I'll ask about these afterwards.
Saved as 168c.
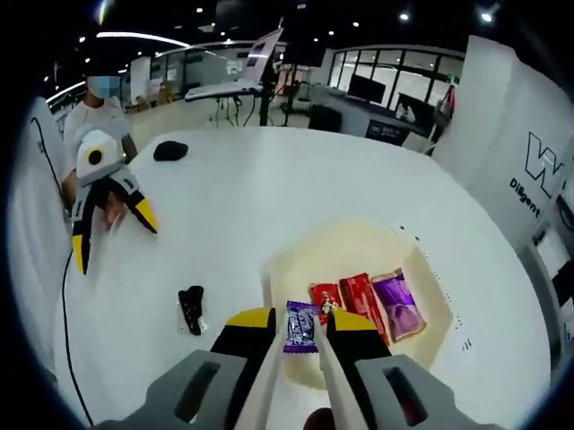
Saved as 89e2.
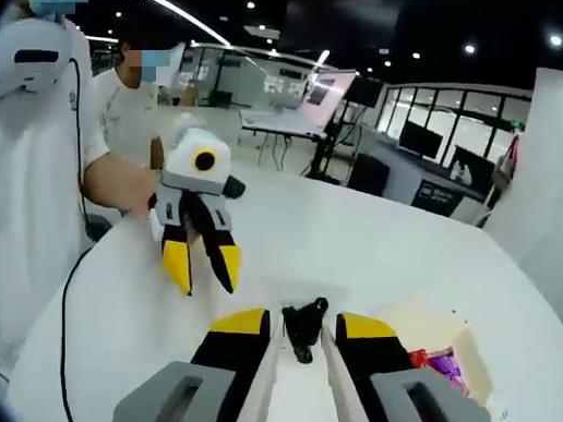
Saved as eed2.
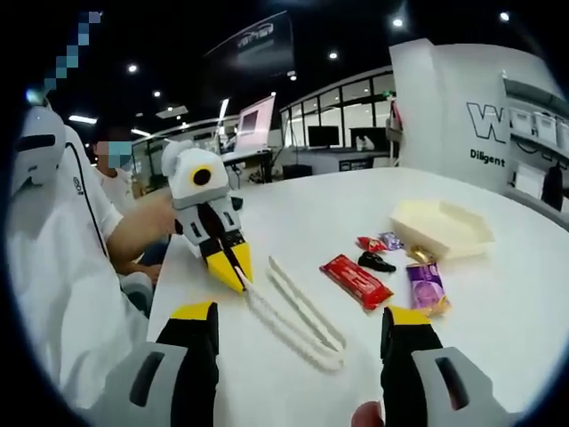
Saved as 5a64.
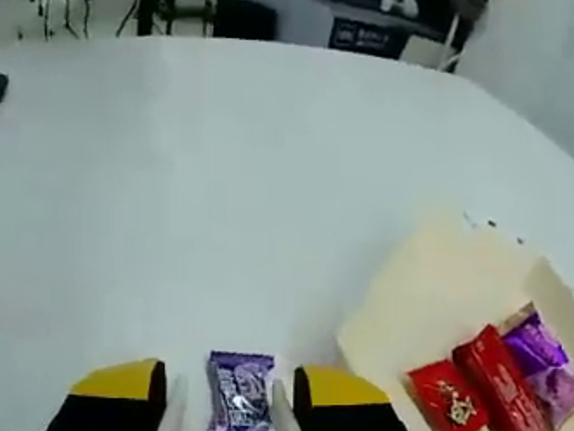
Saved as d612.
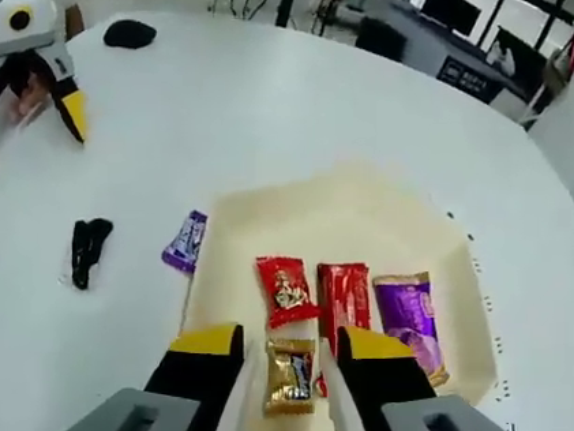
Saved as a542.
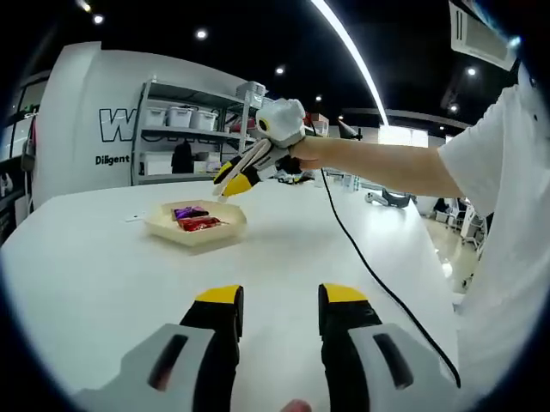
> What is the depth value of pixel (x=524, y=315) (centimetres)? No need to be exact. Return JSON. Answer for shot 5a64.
{"value_cm": 20}
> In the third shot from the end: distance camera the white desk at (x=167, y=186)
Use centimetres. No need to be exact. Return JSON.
{"value_cm": 23}
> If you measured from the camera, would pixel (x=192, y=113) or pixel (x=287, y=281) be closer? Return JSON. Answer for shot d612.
{"value": "pixel (x=287, y=281)"}
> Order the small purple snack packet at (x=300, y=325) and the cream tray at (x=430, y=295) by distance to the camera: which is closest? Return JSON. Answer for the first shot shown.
{"value": "small purple snack packet"}
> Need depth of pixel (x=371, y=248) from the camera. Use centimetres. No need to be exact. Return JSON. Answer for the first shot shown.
{"value_cm": 24}
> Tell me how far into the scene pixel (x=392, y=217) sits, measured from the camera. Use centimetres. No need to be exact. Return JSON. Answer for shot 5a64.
{"value_cm": 27}
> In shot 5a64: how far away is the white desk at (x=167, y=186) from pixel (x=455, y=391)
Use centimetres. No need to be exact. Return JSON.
{"value_cm": 21}
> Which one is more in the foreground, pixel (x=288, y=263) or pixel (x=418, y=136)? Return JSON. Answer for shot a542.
{"value": "pixel (x=288, y=263)"}
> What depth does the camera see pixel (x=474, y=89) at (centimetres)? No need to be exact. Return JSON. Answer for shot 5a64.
{"value_cm": 81}
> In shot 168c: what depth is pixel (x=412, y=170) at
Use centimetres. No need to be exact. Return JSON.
{"value_cm": 52}
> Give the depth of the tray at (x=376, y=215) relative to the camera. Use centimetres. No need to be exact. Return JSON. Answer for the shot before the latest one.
{"value_cm": 23}
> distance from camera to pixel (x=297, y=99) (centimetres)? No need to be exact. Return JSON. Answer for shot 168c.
{"value_cm": 347}
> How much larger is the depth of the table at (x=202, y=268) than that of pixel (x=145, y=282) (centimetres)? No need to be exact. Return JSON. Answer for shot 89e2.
{"value_cm": 5}
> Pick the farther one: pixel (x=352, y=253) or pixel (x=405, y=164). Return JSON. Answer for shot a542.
{"value": "pixel (x=352, y=253)"}
